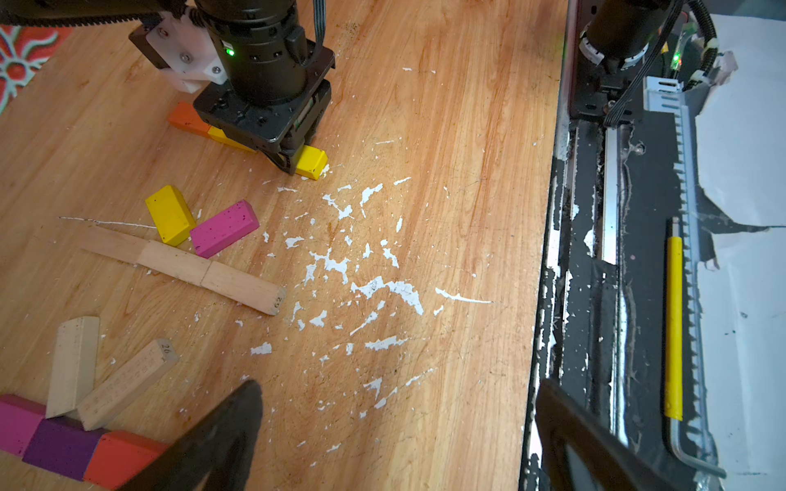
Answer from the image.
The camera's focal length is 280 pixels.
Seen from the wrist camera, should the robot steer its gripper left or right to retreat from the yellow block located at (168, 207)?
Right
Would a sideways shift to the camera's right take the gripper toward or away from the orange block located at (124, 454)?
Away from
